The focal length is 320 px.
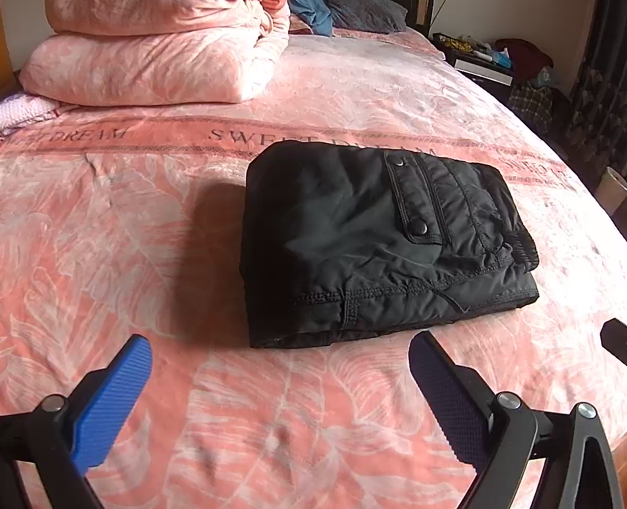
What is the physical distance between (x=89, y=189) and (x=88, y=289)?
0.196 metres

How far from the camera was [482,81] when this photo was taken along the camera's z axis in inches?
58.87

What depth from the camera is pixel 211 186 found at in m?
0.416

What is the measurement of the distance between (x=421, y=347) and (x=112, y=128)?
25.90 inches

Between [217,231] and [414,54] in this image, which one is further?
[414,54]

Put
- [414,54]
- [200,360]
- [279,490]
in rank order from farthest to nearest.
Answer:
1. [414,54]
2. [200,360]
3. [279,490]

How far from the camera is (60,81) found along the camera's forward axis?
1.617ft

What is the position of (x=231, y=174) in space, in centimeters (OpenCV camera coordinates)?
(-11.6, -11.4, 43.9)

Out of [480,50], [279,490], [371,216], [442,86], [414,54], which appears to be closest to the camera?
[279,490]

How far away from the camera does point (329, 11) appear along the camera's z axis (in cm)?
120.2

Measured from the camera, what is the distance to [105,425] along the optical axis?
6.7 centimetres

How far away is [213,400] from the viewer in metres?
0.247

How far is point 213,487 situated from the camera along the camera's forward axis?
19.7 centimetres

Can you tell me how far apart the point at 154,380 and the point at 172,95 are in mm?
563

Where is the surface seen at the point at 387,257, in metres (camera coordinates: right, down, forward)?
(0.064, 0.003, 0.276)

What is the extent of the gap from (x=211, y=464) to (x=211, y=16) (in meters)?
0.742

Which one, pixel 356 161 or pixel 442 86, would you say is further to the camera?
pixel 442 86

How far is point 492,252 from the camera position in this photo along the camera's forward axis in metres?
0.300

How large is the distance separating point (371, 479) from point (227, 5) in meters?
0.798

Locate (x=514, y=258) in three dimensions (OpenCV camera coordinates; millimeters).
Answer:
(220, 7, 301)

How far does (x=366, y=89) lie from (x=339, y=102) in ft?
0.450

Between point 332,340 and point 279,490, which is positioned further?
point 332,340

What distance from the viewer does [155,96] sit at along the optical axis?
21.85 inches
